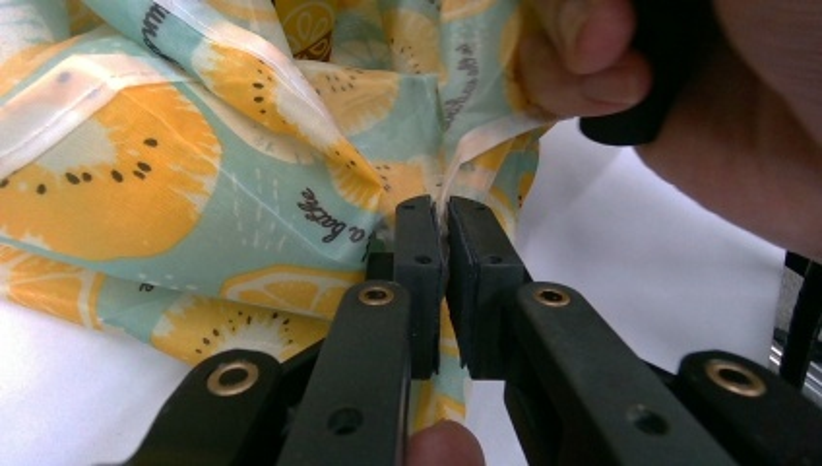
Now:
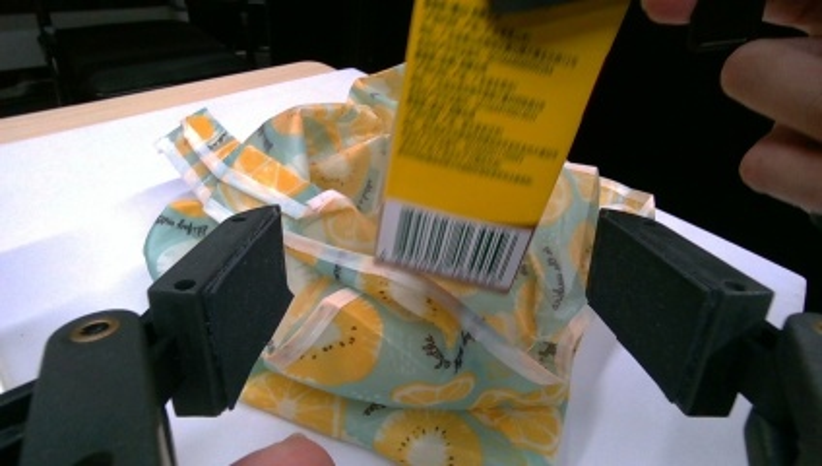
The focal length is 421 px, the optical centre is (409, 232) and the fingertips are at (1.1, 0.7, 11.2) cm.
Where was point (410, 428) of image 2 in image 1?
[224, 314]
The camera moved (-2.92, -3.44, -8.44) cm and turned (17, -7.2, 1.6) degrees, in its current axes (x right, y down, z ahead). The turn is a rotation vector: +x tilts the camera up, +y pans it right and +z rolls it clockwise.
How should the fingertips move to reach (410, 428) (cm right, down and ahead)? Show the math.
Match in image 1: (224, 314)
Lens distortion: small
Corrected for the turn = (224, 314) rotated by (-17, 7.2, -1.6) degrees = (272, 453)
Parallax in x = 272 - 410 = -138 px
Pixels from centre = 272 - 409 = -137 px
Depth = (focal length × move right - pixels from centre × move ahead) / parallax = (421 × (-2.92) - (-137) × (-8.44)) / (-138) = (-1229.32 - 1156.28) / (-138) = -2385.6 / (-138) = 17.3 cm
Right of the camera = (x - centre x) × depth / focal length = (410 - 409) × 17.3 / 421 = 0.0 cm
Down from the camera = (y - centre y) × depth / focal length = (428 - 232) × 17.3 / 421 = 8.1 cm
Offset = (right, down, depth) - fingertips = (0.0, 8.1, 17.3) - (1.1, 0.7, 11.2) = (-1.1, 7.4, 6.1) cm
Between the fingers? no
